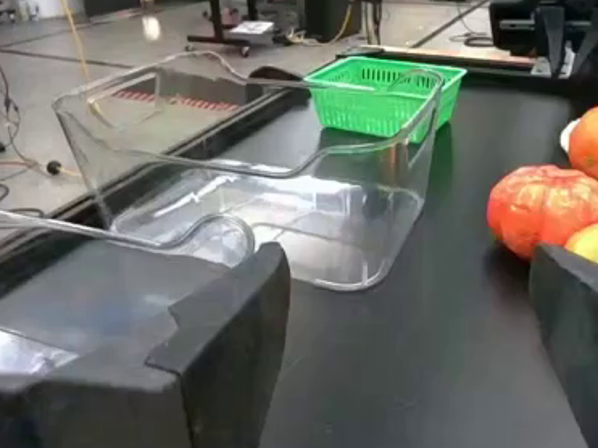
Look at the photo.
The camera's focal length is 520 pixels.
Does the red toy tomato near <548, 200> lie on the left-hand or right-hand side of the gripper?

right

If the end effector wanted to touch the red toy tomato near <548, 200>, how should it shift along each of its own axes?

Right: 10.7 centimeters, down: 7.5 centimeters and forward: 21.4 centimeters.

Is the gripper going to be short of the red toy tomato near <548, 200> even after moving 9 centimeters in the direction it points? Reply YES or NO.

YES.

